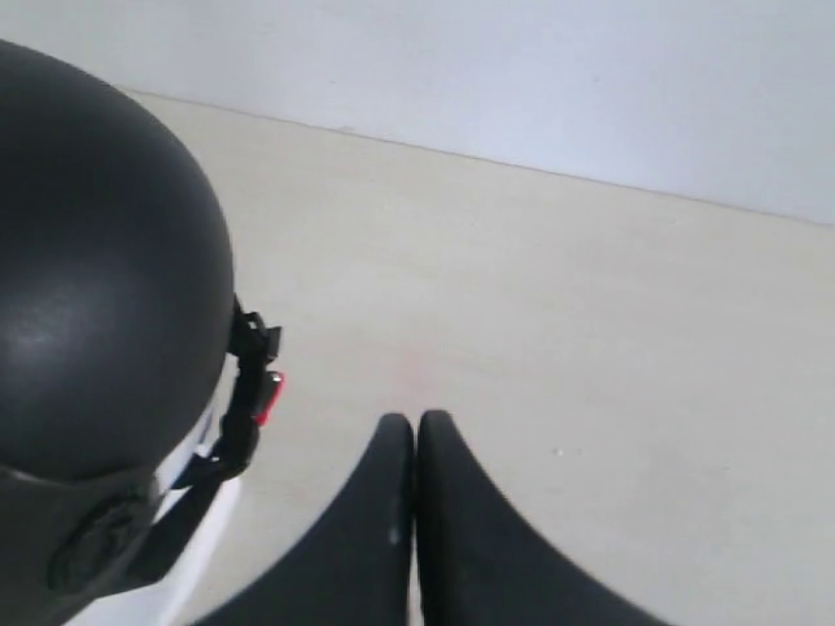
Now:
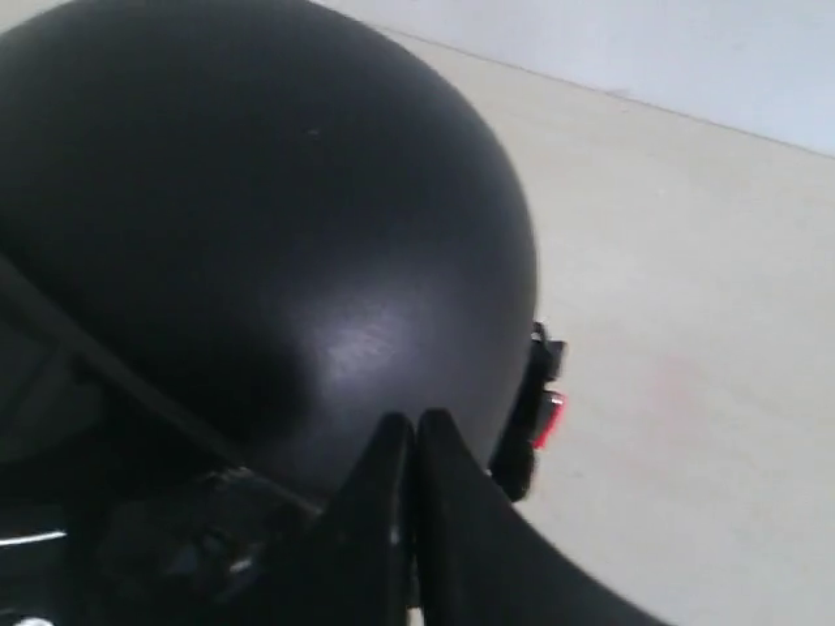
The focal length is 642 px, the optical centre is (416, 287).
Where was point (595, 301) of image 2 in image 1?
[345, 317]
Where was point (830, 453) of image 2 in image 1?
[547, 403]
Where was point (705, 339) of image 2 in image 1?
[440, 332]
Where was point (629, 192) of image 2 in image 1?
[360, 218]
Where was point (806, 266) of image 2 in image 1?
[507, 259]
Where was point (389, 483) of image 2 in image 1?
on the gripper
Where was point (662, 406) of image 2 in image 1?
[413, 395]
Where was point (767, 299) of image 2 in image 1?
[482, 290]
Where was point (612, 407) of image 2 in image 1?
[372, 406]
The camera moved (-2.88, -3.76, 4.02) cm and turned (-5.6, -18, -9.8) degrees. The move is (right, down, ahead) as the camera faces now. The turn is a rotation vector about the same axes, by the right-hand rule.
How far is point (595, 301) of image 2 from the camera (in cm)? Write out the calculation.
Match in image 1: (345, 317)
Lens distortion: small
Without the rotation = (345, 317) rotated by (5.6, 18, 9.8) degrees = (549, 259)
Shift in x = 549 - 595 = -46 px
Pixels from centre = 549 - 416 = 133 px
Depth = (focal length * move right - pixels from centre * move ahead) / shift = (642 * (-2.88) - 133 * 4.02) / (-46) = (-1848.96 - 534.66) / (-46) = -2383.62 / (-46) = 51.8 cm
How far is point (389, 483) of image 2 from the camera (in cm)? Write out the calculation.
Match in image 1: it moves with the camera, so can't triangulate
Estimated depth ≈ 8.9 cm
